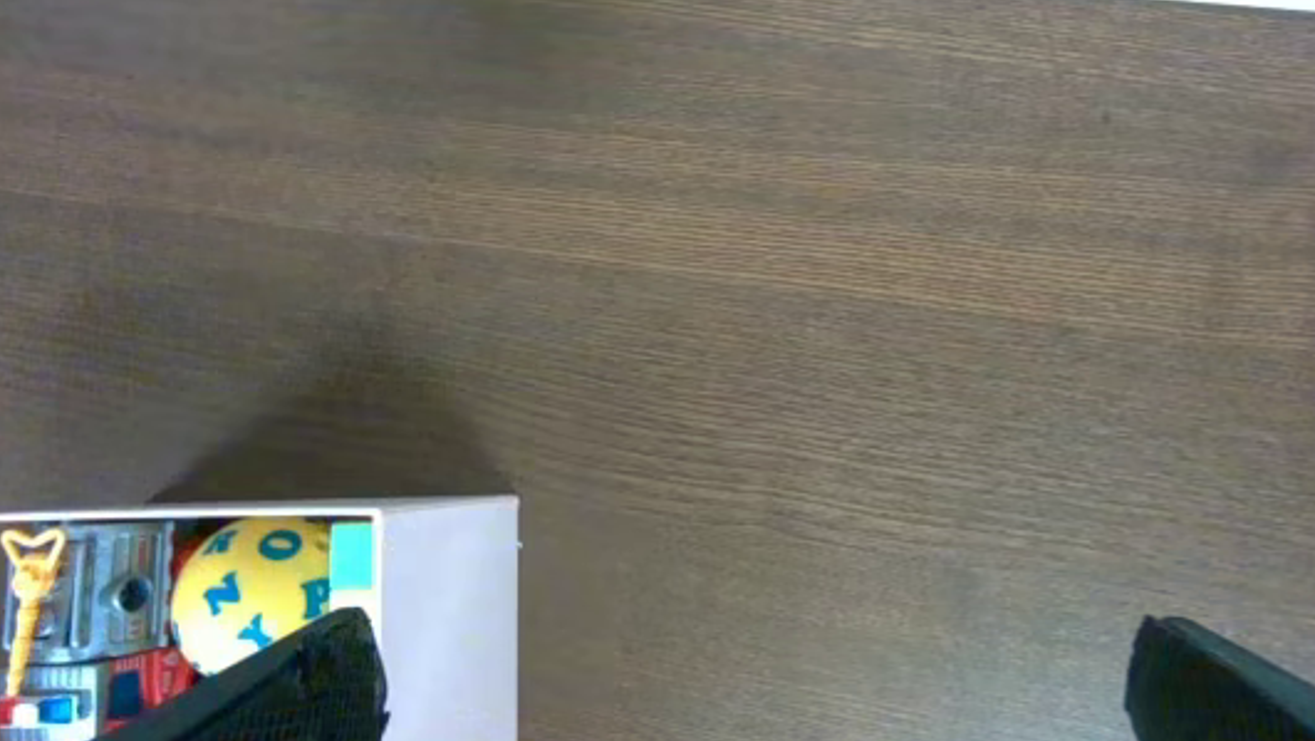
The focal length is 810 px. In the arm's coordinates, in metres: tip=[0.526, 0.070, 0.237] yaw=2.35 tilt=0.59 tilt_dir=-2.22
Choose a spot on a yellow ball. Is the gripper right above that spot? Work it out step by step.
Yellow ball: at (253, 588)
Going straight down, the gripper lands at: (823, 533)
Error right in the picture ≈ -0.204 m
Error up in the picture ≈ -0.020 m
Picture right, in the arm's axes = (cos(yaw), sin(yaw)) = (cos(2.35), sin(2.35)) = (-0.703, 0.711)
Picture up, in the arm's axes = (-sin(yaw), cos(yaw)) = (-0.711, -0.703)
Move = error right * picture right + error up * picture up = -0.204 * (-0.703, 0.711) + (-0.020) * (-0.711, -0.703) = (0.158, -0.131) m
New position = tip + move = (0.526, 0.070) + (0.158, -0.131) = (0.684, -0.061) m
Length of the move = sqrt(0.158^2 + (-0.131)^2) = 0.205 m
Lined up (within 0.02 m)? 0.205 >= 0.02, so no
